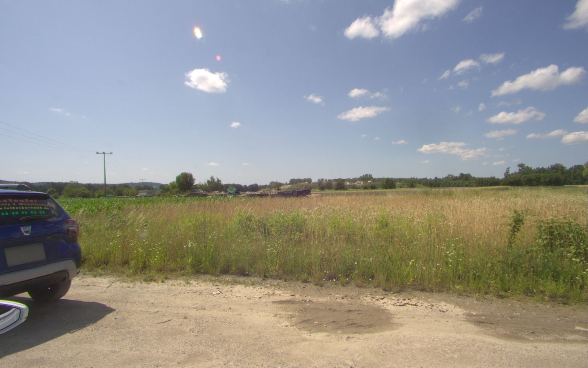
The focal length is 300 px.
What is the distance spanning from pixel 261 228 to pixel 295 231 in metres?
0.77

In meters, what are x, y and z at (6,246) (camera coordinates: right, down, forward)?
(-3.16, 0.60, 3.30)

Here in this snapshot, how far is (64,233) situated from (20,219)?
0.53 meters

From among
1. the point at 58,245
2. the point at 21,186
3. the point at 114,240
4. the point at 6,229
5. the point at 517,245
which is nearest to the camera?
the point at 6,229

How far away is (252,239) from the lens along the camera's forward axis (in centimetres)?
696

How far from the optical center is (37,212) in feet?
12.5

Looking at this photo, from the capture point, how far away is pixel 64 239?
4011mm

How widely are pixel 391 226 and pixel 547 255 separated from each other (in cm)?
252

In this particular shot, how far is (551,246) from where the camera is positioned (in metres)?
5.19

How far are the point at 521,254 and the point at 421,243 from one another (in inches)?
60.0

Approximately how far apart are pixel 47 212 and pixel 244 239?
4.32 m

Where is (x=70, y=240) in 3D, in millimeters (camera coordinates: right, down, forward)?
(-3065, 674, 4115)

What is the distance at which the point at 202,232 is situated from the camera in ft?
21.8

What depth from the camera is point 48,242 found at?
378 cm

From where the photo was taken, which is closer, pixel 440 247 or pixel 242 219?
pixel 440 247

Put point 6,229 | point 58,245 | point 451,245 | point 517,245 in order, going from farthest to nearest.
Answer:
point 451,245
point 517,245
point 58,245
point 6,229

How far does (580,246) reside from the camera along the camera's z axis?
4.55m

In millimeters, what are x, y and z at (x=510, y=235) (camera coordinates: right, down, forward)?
(3439, 703, 4773)

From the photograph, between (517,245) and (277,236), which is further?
(277,236)

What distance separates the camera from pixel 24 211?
12.0 feet

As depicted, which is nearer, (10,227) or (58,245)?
(10,227)

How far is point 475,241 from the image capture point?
5.16m

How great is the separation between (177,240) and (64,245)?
9.56ft
